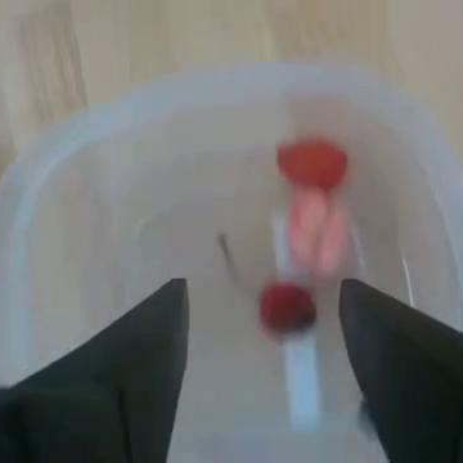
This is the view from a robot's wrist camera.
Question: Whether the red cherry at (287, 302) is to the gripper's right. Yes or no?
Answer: Yes

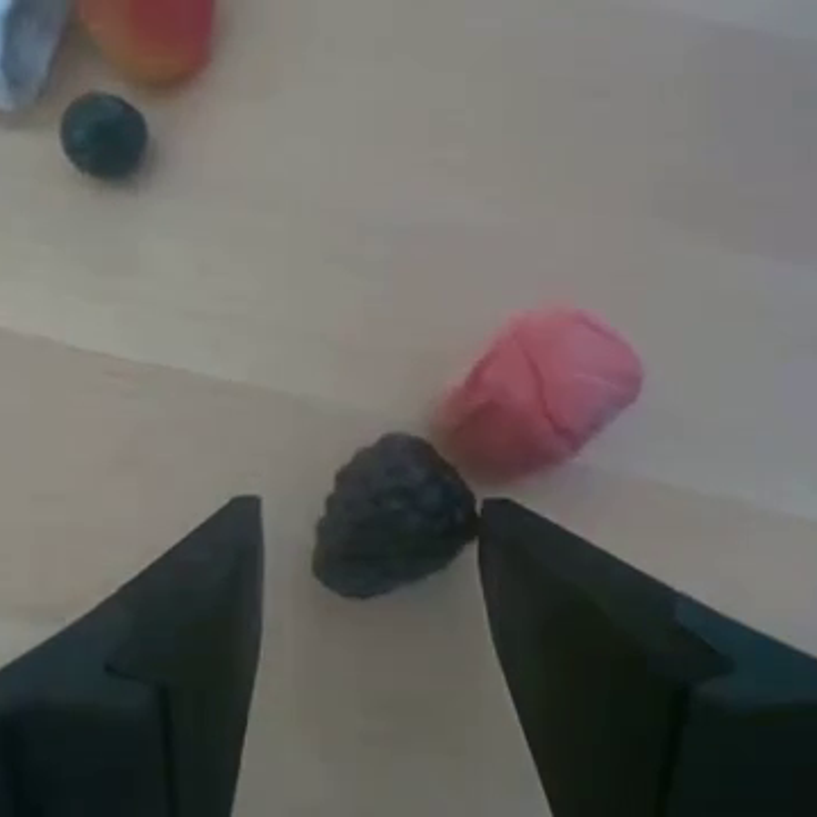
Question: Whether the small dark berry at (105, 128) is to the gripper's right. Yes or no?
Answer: No

